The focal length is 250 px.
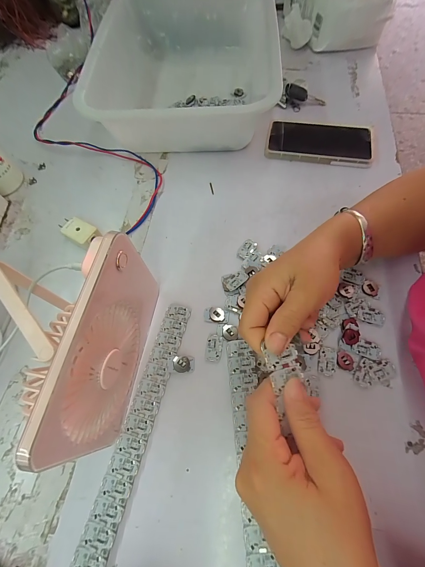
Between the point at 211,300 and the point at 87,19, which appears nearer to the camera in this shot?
the point at 211,300

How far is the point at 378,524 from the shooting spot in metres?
0.221

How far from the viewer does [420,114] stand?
57.71 inches

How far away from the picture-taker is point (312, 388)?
0.881ft

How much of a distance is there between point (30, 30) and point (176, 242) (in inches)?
30.29

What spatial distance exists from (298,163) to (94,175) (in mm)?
339

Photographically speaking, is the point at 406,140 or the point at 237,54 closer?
the point at 237,54

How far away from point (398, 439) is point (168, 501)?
0.231 metres

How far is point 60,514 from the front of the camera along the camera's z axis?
241 millimetres

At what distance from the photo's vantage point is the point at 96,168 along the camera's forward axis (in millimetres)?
440

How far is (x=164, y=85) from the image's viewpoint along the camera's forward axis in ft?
1.810

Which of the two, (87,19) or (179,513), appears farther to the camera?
(87,19)

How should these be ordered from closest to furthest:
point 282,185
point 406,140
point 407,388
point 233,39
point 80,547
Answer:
point 80,547
point 407,388
point 282,185
point 233,39
point 406,140

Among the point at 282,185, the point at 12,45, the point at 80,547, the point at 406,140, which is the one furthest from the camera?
the point at 406,140

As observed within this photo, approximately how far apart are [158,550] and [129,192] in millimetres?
434

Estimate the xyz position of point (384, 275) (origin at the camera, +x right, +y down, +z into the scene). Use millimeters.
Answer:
(215, -9, 319)

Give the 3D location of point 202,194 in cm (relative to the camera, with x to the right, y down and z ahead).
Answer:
(-1.5, -14.0, 39.8)

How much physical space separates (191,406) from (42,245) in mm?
317

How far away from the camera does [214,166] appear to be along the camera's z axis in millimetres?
418

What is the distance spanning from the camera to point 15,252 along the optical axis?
374 mm

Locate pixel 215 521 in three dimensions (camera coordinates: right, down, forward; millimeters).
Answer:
(2, 218, 232)

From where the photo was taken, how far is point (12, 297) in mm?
187

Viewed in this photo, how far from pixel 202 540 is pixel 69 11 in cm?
110.3
